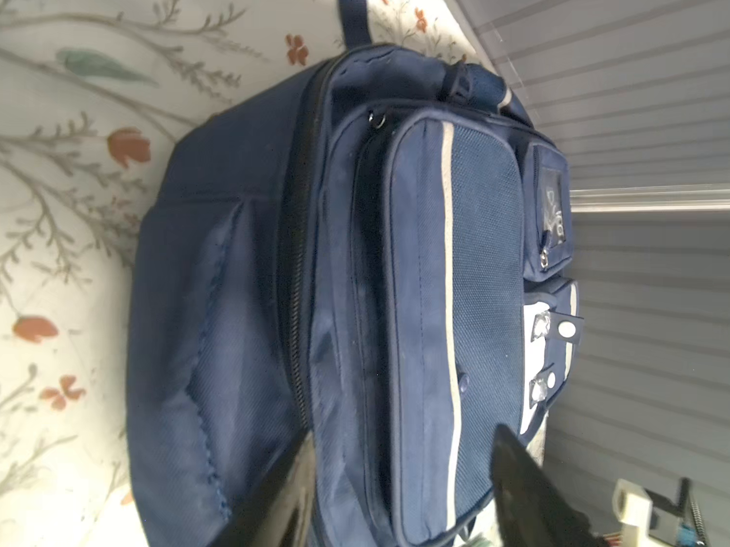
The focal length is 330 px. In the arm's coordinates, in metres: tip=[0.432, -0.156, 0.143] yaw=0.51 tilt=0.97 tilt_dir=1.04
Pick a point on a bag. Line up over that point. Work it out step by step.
Bag: at (356, 223)
Going straight down, the gripper lands at: (211, 355)
Gap right in the picture ≈ 0.014 m
Gap up in the picture ≈ 0.061 m
Picture right, in the arm's axes = (cos(yaw), sin(yaw)) = (cos(0.51), sin(0.51)) = (0.873, 0.488)
Picture up, in the arm's axes = (-sin(yaw), cos(yaw)) = (-0.488, 0.873)
Move = gap right × picture right + gap up × picture up = 0.014 × (0.873, 0.488) + 0.061 × (-0.488, 0.873) = (-0.018, 0.060) m
New position = tip + move = (0.432, -0.156) + (-0.018, 0.060) = (0.414, -0.096) m
Length of the move = √((-0.018)² + 0.060²) = 0.063 m
Lined up already (within 0.02 m)? 0.063 ≥ 0.02, so no
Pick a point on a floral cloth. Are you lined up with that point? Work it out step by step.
Floral cloth: at (86, 60)
Going straight down, the gripper lands at: (211, 355)
Gap right in the picture ≈ -0.045 m
Gap up in the picture ≈ 0.123 m
Picture right, in the arm's axes = (cos(yaw), sin(yaw)) = (cos(0.51), sin(0.51)) = (0.873, 0.488)
Picture up, in the arm's axes = (-sin(yaw), cos(yaw)) = (-0.488, 0.873)
Move = gap right × picture right + gap up × picture up = -0.045 × (0.873, 0.488) + 0.123 × (-0.488, 0.873) = (-0.099, 0.085) m
New position = tip + move = (0.432, -0.156) + (-0.099, 0.085) = (0.333, -0.071) m
Length of the move = √((-0.099)² + 0.085²) = 0.130 m
Lined up (within 0.02 m)? 0.130 ≥ 0.02, so no
